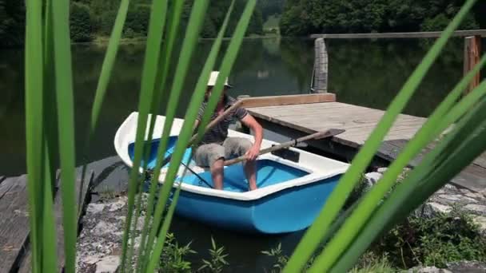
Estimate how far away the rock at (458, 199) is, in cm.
369.5
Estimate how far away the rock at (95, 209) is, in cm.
440.6
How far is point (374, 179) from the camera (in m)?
4.449
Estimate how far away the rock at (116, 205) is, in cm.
441.0
